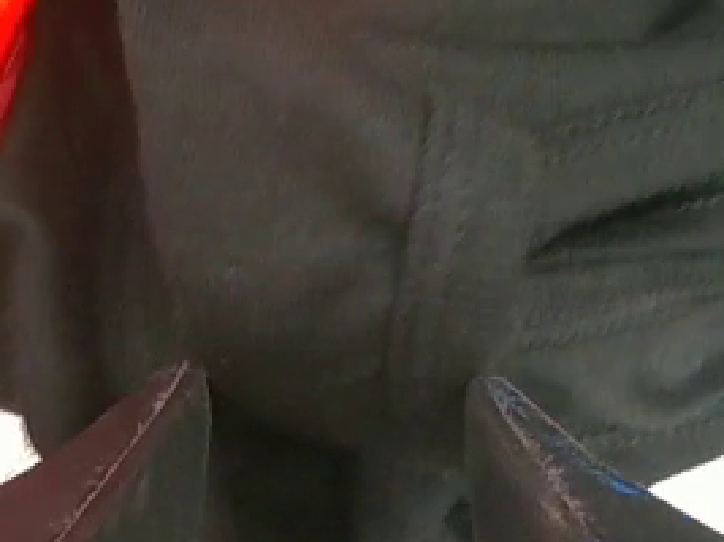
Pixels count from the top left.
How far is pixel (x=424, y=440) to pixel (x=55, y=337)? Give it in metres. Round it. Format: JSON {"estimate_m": 0.06}
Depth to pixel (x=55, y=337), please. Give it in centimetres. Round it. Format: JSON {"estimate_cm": 15}
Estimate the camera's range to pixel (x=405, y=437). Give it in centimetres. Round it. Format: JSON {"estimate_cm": 16}
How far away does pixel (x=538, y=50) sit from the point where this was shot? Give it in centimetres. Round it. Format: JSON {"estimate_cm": 18}
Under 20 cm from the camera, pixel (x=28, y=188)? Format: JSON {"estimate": true}
